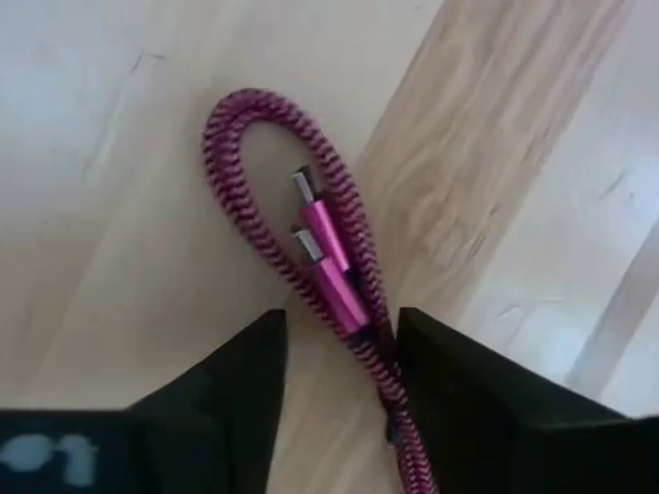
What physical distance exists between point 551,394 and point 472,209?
60 millimetres

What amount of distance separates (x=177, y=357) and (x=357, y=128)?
6.8cm

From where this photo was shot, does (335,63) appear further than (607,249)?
No

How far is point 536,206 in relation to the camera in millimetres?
122

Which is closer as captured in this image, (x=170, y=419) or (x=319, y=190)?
(x=170, y=419)

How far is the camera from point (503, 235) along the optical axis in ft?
0.397

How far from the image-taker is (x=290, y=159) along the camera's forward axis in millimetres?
99

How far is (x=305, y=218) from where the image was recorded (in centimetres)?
9.7

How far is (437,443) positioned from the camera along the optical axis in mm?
84

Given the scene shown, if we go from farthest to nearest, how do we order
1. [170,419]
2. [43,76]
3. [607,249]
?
[607,249] → [43,76] → [170,419]

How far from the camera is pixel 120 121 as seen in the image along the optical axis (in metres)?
0.091

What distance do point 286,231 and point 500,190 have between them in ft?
0.191

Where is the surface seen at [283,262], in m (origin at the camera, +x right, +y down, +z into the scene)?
(-0.010, 0.003, 0.097)

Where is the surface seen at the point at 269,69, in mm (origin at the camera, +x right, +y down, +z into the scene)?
(-13, -39, 97)

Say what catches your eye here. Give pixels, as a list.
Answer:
- cord (320, 239)

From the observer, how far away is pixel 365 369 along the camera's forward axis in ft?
0.374

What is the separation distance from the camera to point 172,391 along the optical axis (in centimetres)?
6.3

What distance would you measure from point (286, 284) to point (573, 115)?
0.088 meters
